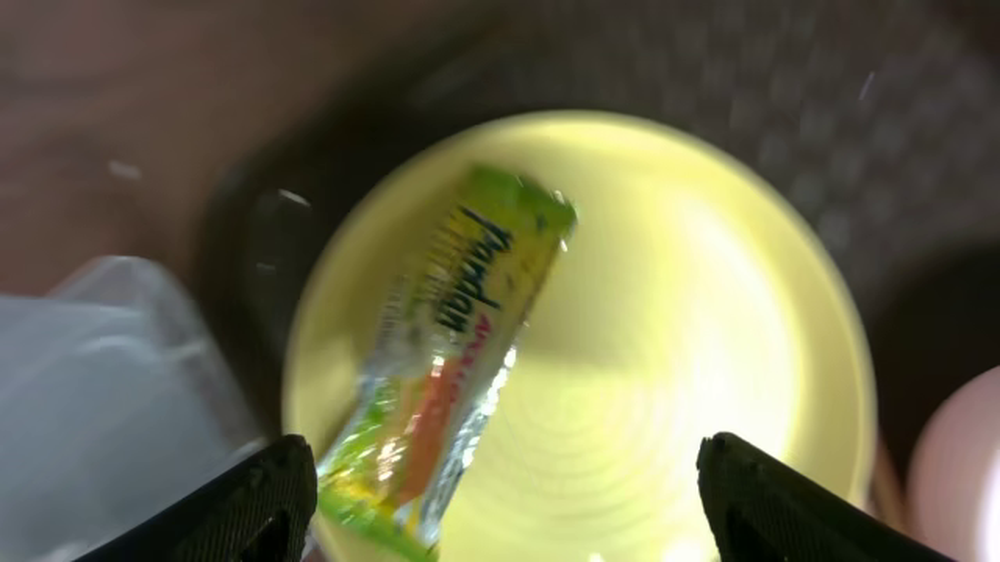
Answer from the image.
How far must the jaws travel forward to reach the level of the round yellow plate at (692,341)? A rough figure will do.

~8 centimetres

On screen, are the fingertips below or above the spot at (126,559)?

above

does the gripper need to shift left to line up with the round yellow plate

no

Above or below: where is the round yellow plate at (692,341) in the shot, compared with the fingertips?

above

